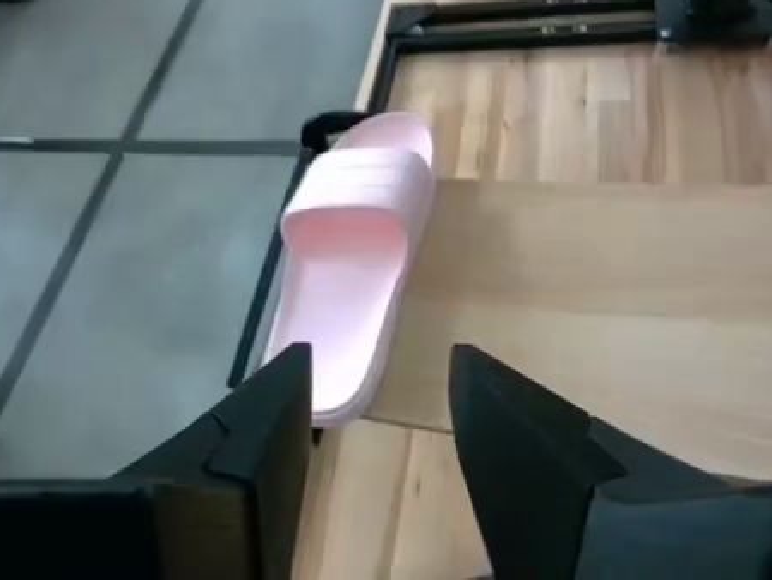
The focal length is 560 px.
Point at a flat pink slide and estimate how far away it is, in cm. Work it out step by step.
Location: (350, 258)
Edges: (283, 247), (404, 282)
Apparent size = √((404 - 283)² + (282 - 247)²) = 126 px
True size ≈ 9.5 cm
Depth = focal length · true size / apparent size = 560 · 9.5 / 126 = 42.2 cm
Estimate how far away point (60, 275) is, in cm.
196.5
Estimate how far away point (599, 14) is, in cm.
68.1
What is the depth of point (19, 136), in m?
2.446
